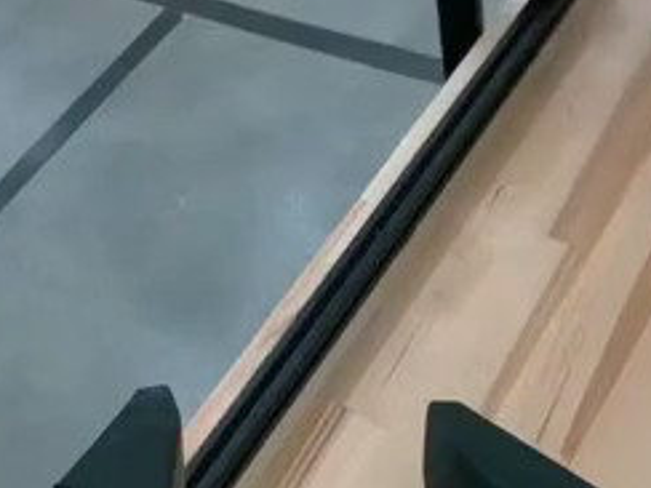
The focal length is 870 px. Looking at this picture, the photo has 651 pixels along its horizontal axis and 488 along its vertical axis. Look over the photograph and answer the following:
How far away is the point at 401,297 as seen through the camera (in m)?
0.494

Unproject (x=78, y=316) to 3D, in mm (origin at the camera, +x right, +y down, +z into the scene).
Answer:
(-487, 142, 1676)

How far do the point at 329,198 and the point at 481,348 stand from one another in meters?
1.276

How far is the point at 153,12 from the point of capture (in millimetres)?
2266

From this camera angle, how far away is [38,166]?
1.981 m

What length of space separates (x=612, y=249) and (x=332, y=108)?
1447 mm

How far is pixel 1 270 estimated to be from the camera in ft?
5.911

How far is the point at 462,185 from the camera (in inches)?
21.07

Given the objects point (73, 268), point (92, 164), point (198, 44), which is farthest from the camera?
point (198, 44)

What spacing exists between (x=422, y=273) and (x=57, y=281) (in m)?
1.385

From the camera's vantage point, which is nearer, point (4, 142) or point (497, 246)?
point (497, 246)

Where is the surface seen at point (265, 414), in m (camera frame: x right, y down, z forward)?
(-0.032, 0.091, 0.456)

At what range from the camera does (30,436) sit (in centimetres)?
152.3

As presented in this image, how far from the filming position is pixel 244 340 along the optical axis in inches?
61.32

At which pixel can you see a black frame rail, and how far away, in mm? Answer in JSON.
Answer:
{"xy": [433, 164], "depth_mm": 540}

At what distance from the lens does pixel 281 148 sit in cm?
184.9

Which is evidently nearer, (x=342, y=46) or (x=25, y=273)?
(x=25, y=273)

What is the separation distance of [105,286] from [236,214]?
29.9 centimetres
